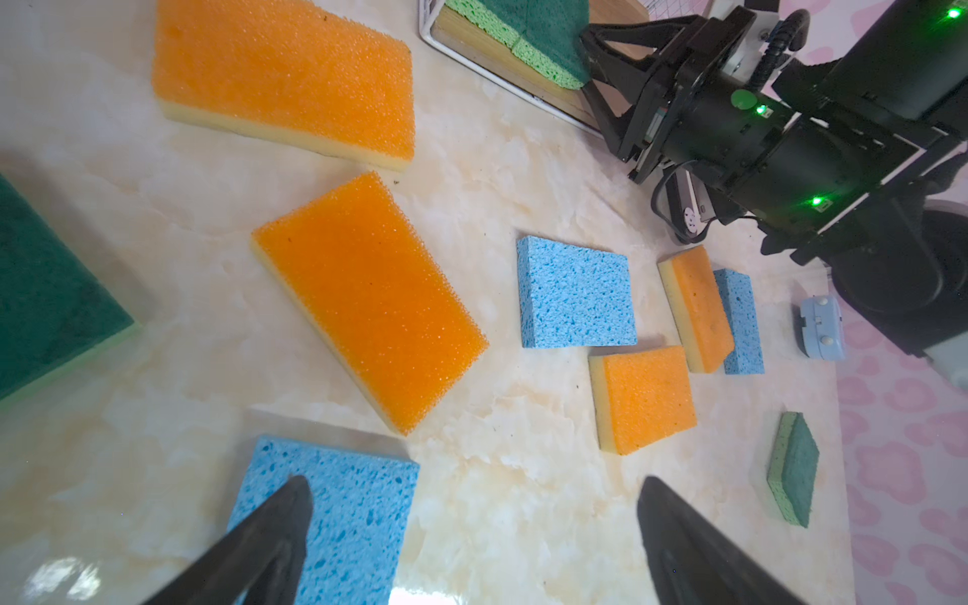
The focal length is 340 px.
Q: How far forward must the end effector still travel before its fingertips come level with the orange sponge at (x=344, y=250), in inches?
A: around 3.9 inches
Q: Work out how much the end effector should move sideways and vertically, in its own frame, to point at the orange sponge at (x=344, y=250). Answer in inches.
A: 2.4 inches to the left, 1.3 inches up
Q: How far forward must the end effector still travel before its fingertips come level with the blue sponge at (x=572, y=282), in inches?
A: around 7.0 inches
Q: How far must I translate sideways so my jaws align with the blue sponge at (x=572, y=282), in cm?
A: 8.1 centimetres to the right
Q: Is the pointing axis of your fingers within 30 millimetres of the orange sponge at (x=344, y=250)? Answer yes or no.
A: no
